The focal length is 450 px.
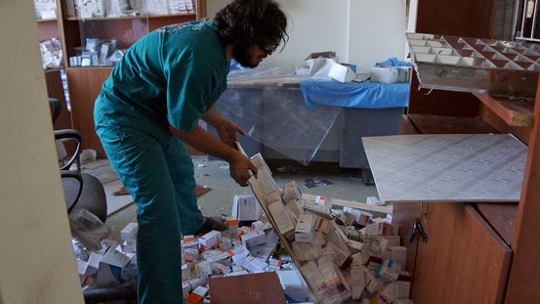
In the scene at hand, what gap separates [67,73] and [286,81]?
6.37 feet

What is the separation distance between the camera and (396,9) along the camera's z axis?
378 cm

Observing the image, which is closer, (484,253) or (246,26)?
(484,253)

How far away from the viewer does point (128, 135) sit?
169 centimetres

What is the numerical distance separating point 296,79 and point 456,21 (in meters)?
1.58

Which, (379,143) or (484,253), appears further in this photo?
(379,143)

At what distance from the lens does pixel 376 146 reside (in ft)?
5.33

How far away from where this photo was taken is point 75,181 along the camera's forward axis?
184cm

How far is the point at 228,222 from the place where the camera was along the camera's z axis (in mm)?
2576

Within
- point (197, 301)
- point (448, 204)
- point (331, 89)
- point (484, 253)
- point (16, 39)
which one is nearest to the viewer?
point (16, 39)

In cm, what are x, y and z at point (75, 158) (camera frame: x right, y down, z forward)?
(-85, 3, 201)

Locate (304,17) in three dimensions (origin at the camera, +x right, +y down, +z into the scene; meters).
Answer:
(0.30, -1.17, 3.93)

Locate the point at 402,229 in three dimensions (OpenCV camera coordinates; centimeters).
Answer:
(59, 34, 201)

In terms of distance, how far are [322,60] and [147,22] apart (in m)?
1.63

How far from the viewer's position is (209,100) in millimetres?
1708

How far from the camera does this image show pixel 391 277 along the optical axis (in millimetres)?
1797

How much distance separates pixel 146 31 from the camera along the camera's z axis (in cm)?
408

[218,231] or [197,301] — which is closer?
[197,301]

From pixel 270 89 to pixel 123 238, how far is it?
4.96 feet

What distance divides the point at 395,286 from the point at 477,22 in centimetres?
114

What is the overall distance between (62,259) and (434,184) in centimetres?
97

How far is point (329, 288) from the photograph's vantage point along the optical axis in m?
1.73

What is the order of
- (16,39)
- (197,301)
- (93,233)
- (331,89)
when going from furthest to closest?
(331,89) → (197,301) → (93,233) → (16,39)
